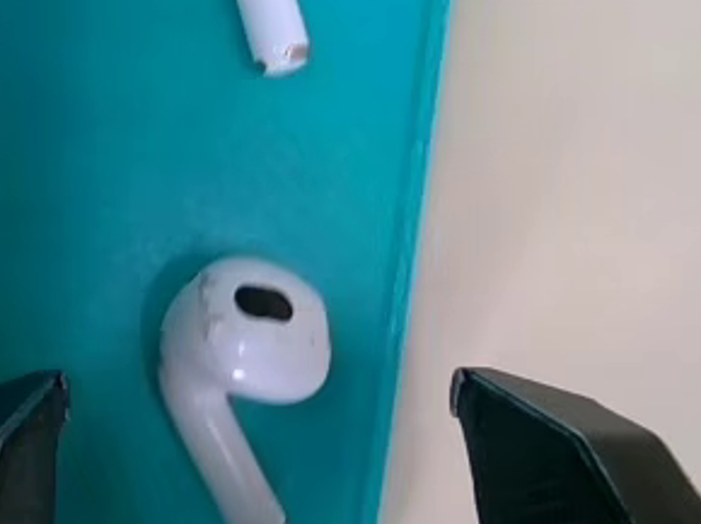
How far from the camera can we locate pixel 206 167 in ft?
0.36

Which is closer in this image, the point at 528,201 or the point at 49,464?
the point at 49,464

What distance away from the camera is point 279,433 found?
0.11 metres

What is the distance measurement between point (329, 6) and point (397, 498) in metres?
0.06

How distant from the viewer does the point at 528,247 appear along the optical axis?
0.13m

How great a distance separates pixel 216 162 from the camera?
110mm

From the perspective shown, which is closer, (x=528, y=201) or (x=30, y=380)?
(x=30, y=380)

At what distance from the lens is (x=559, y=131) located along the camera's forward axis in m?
0.13

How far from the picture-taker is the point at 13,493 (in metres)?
0.07

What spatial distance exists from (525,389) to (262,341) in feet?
0.09

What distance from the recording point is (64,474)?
0.329 ft

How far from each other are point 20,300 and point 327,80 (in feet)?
0.15

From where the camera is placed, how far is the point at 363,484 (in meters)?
0.12

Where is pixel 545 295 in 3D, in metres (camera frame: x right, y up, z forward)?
(0.025, -0.005, 0.129)

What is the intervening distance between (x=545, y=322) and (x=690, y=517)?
59 mm

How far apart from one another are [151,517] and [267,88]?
52 mm

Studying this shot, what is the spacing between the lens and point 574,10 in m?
0.13

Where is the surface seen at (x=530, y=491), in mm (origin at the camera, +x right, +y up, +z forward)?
(16, -21, 87)

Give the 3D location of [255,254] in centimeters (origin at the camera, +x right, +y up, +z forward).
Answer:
(-1.1, 0.1, 11.2)

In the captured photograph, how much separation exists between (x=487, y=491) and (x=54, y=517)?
0.05 m
